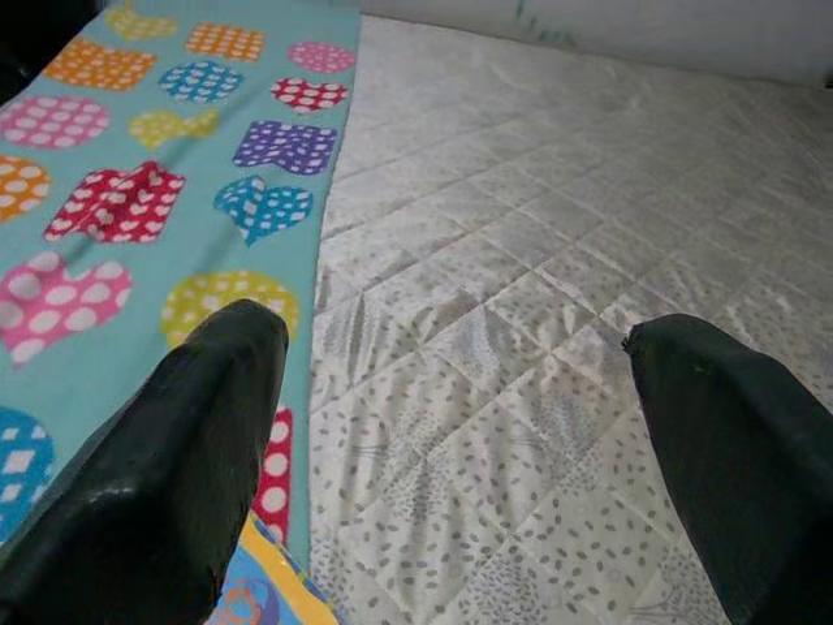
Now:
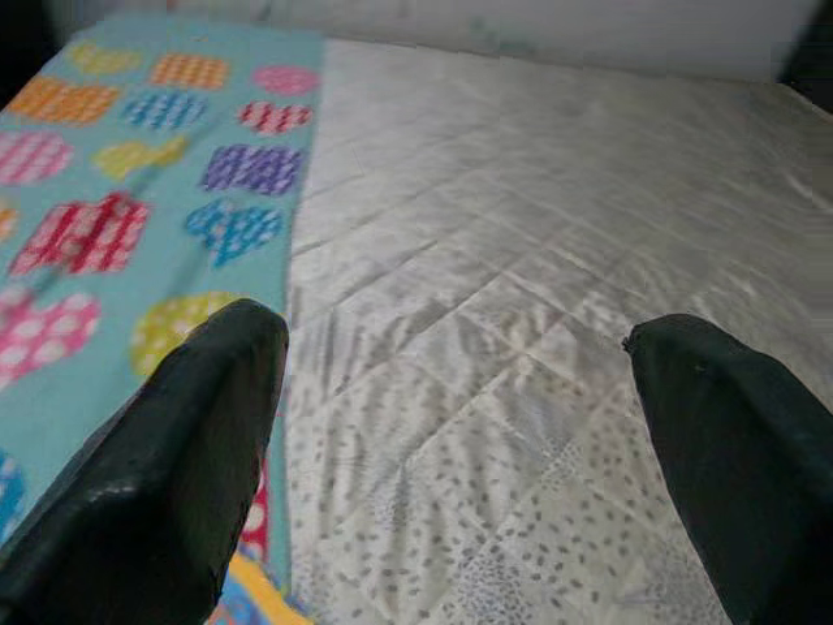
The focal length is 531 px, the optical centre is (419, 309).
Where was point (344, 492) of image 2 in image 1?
[365, 481]
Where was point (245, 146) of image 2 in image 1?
[279, 122]
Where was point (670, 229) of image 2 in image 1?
[706, 235]
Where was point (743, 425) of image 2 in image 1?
on the gripper
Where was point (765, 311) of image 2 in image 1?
[800, 327]
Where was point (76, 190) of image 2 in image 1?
[110, 158]
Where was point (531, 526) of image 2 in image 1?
[550, 529]
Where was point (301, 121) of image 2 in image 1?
[336, 100]
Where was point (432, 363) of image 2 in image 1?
[458, 357]
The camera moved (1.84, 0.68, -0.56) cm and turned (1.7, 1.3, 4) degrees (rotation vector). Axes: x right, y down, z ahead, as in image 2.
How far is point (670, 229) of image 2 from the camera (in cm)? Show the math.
Match in image 1: (706, 235)
Lens distortion: small
Corrected for the turn = (706, 235) rotated by (-1.7, -1.3, -4) degrees = (684, 233)
Parallax in x = 684 - 670 = 14 px
Pixels from centre = 684 - 419 = 265 px
Depth = (focal length * move right - pixels from centre * move ahead) / parallax = (531 * 1.84 - 265 * (-0.56)) / 14 = (977.04 - (-148.4)) / 14 = 1125.44 / 14 = 80.4 cm
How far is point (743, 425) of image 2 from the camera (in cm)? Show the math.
Match in image 1: it moves with the camera, so can't triangulate
Depth by eye: about 6.9 cm
